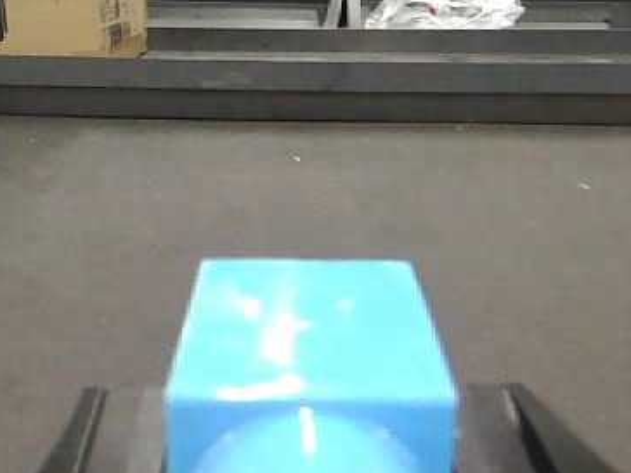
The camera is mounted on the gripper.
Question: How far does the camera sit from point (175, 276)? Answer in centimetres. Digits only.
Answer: 70.7

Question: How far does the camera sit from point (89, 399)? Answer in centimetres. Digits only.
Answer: 10.6

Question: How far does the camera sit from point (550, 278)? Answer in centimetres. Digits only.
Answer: 71.4

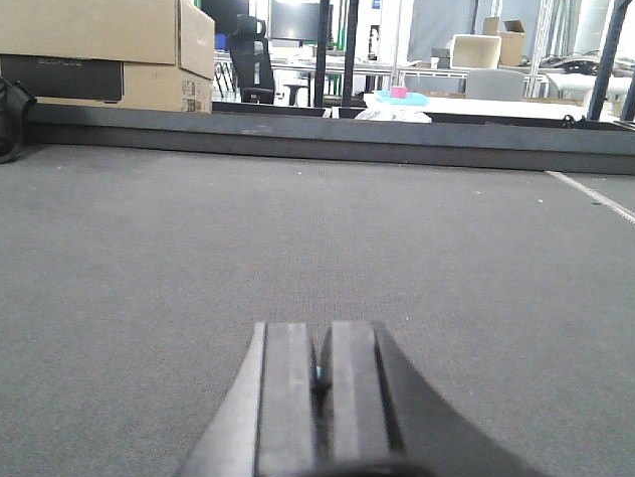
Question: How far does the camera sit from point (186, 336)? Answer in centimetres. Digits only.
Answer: 38.1

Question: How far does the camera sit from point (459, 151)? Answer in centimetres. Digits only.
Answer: 97.9

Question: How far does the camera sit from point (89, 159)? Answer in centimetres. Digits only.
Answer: 89.8

